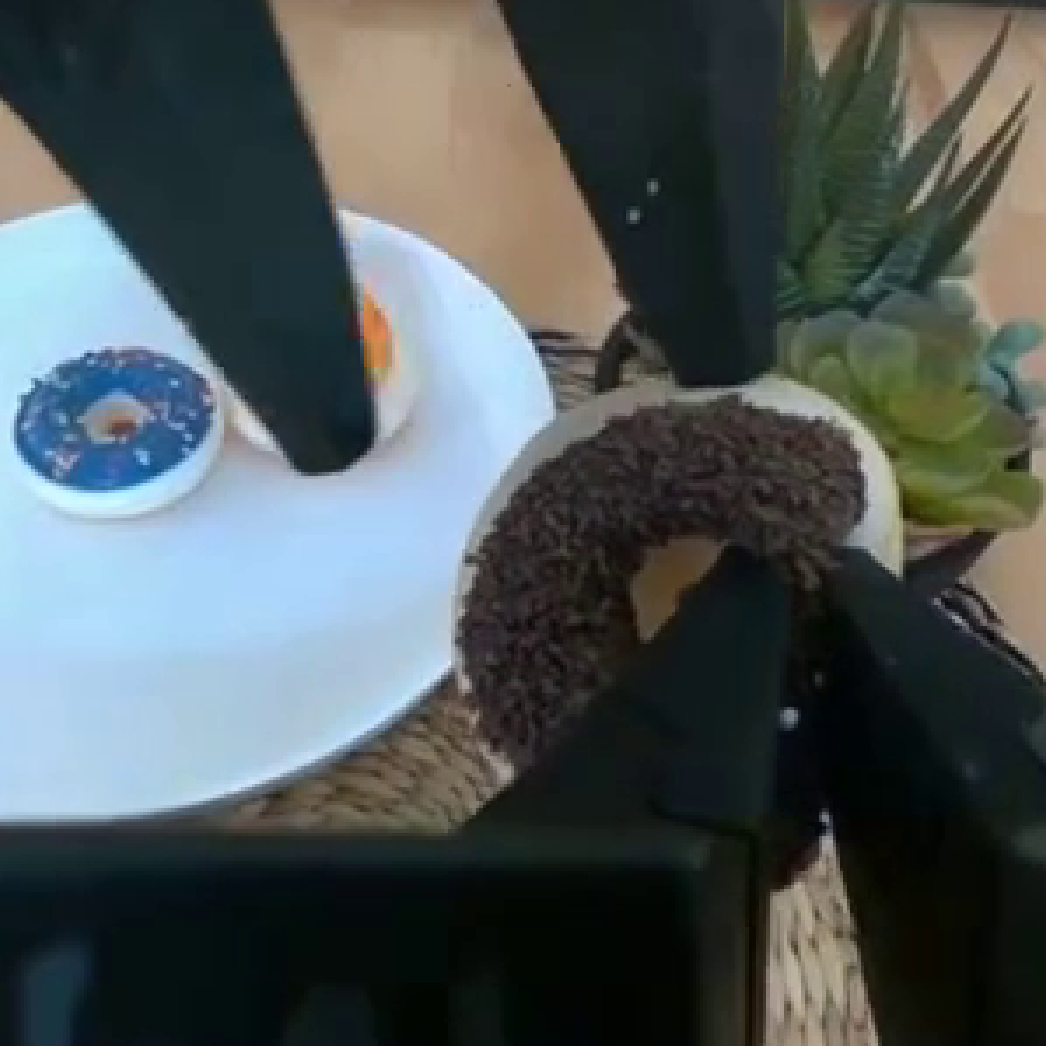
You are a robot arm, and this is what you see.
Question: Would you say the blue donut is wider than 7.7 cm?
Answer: nope

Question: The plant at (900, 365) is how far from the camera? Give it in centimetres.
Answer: about 24.5 cm

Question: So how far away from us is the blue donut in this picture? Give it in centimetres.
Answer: about 29.1 cm

